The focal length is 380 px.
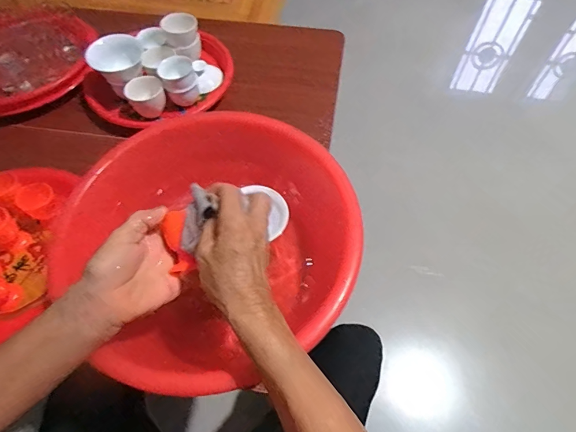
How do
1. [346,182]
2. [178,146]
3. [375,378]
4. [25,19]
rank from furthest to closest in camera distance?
[25,19], [375,378], [178,146], [346,182]

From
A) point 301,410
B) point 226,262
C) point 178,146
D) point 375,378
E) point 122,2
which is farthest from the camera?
point 122,2

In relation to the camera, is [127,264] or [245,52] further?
[245,52]

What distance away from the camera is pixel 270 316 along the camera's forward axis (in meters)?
0.303

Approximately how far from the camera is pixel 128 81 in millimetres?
602

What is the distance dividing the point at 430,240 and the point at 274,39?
1666 millimetres

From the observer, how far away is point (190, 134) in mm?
494

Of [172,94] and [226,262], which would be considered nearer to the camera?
[226,262]

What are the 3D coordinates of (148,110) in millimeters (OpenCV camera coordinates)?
(-222, -168, 608)

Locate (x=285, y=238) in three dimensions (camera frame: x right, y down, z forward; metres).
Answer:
(-0.004, 0.029, 0.495)

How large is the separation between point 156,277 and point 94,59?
0.440 meters

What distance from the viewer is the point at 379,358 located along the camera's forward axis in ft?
1.964

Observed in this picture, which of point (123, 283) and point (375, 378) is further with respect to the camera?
point (375, 378)

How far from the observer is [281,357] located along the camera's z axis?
0.950 feet

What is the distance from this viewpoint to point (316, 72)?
0.698 m

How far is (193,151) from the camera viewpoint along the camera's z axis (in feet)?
1.671

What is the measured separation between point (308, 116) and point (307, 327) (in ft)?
1.271

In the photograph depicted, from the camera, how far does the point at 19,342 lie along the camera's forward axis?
31.3cm

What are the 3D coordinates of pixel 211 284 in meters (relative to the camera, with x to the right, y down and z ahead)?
(-0.062, 0.055, 0.309)

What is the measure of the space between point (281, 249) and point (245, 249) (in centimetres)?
18.1

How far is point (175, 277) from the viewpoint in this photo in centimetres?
37.2

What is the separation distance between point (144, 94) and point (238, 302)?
437 millimetres

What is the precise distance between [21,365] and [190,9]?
781 mm
